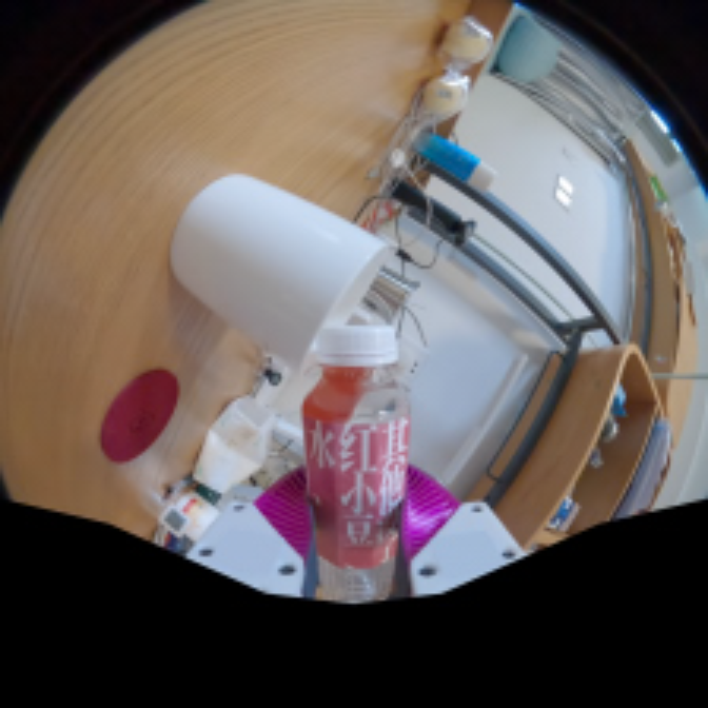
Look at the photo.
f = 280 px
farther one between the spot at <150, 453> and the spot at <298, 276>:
the spot at <150, 453>
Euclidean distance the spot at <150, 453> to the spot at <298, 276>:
21.9 centimeters
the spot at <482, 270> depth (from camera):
56.5 centimeters
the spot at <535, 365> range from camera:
56.4 centimeters
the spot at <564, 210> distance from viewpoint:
59.8 centimeters
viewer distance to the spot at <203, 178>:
9.3 centimeters
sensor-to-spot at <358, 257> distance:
9.6 centimeters
